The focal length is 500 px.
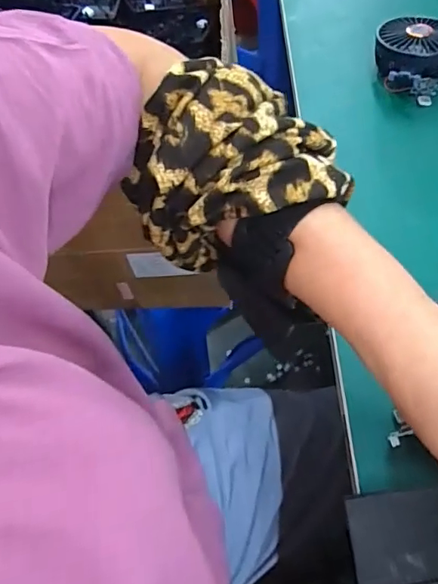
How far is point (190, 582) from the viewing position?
0.842 feet

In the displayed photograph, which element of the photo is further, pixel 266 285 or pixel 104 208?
pixel 104 208

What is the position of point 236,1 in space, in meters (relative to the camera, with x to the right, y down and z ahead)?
(0.045, -0.741, 1.169)

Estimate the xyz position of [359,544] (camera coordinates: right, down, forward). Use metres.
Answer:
(0.083, 0.142, 0.302)

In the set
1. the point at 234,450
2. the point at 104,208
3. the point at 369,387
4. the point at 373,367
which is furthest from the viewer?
the point at 234,450

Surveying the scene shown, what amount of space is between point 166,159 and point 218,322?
0.947 meters

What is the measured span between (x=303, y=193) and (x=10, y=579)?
0.184m

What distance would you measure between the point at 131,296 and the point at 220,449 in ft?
0.644

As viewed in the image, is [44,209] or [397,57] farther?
[397,57]

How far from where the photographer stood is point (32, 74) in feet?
0.695

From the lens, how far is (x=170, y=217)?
0.872ft

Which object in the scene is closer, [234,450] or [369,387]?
[369,387]

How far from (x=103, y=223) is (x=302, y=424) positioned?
0.316m

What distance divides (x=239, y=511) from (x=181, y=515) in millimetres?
289

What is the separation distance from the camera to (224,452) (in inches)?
20.70

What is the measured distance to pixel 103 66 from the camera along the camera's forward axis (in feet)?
0.794

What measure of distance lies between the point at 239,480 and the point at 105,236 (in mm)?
272

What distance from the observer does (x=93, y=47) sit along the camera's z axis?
0.787ft

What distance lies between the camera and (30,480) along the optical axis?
0.193 metres

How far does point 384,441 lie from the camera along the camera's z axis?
348 mm

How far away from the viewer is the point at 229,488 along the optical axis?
518mm

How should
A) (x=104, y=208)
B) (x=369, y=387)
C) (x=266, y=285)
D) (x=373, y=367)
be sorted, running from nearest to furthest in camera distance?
(x=373, y=367), (x=266, y=285), (x=369, y=387), (x=104, y=208)

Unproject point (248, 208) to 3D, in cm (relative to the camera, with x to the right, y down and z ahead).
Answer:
(1.5, -4.3, 24.4)
